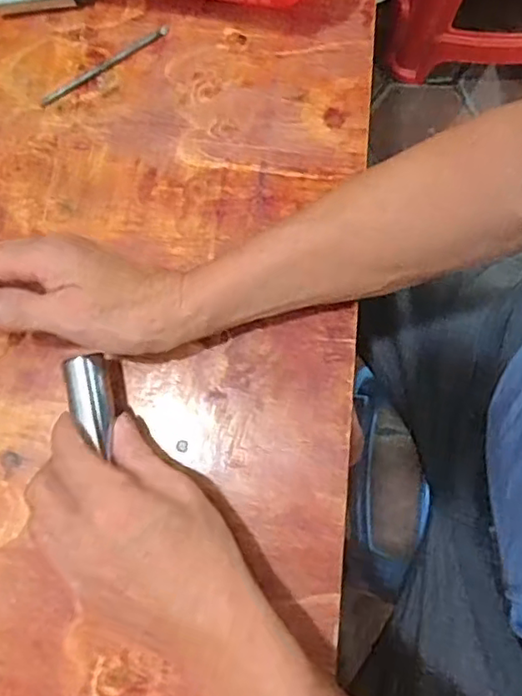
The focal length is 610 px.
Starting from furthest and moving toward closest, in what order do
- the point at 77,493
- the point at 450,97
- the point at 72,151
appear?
the point at 450,97
the point at 72,151
the point at 77,493

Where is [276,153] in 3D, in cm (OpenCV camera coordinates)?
(1.1, -14.7, 43.7)

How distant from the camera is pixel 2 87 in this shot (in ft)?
1.46

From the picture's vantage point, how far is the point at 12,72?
1.465 feet

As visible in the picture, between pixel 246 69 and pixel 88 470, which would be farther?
pixel 246 69

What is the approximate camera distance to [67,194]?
17.03 inches

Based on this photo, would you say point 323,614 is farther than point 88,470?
Yes

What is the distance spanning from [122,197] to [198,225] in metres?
0.06

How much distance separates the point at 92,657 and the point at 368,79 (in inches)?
17.02

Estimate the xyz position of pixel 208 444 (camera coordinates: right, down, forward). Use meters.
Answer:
(-0.034, 0.059, 0.406)

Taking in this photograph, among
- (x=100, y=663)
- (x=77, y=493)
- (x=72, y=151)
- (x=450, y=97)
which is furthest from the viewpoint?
(x=450, y=97)

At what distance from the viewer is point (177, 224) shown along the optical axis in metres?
0.43

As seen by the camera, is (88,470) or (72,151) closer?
(88,470)

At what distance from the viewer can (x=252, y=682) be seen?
316mm

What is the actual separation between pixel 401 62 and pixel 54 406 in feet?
3.31

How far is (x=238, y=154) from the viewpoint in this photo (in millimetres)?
437

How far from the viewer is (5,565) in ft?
1.30

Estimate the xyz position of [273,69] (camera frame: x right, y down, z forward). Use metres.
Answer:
(0.010, -0.220, 0.449)

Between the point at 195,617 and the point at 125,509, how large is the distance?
6.1 cm

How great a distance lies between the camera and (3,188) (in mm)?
432

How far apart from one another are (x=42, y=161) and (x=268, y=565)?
321 millimetres

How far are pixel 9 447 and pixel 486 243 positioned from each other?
32.4 cm

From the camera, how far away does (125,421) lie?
380 mm
